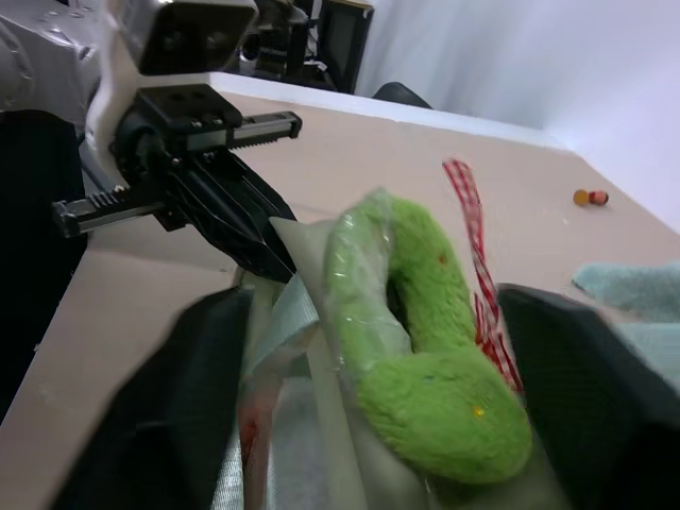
(1) Pixel <446, 436> is how far from the camera? Roughly is fine. Write numbers in words.
Solution: Seven centimetres
(2) Pixel <79, 87> is how far from the camera? Roughly is fine. Write numbers in words.
Solution: Twenty centimetres
(3) Pixel <26, 105> is how far from the camera? Roughly is fine. Write numbers in words.
Solution: Twenty-two centimetres
(4) Pixel <404, 295> is how far from the camera? Roughly is fine. Write numbers in words.
Solution: Eleven centimetres
